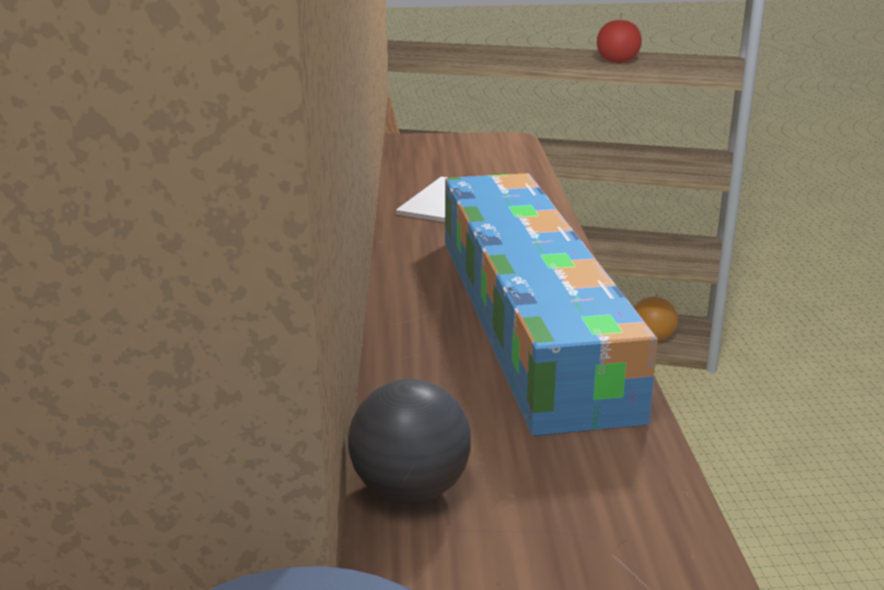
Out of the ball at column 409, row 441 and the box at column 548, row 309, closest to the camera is the ball.
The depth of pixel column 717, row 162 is 64.0 in.
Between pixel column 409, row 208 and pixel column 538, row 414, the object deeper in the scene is pixel column 409, row 208.
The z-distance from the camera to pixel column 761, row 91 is 132.2 in.
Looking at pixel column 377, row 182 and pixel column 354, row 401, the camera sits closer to pixel column 354, row 401.
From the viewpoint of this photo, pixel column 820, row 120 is 119.8 in away.
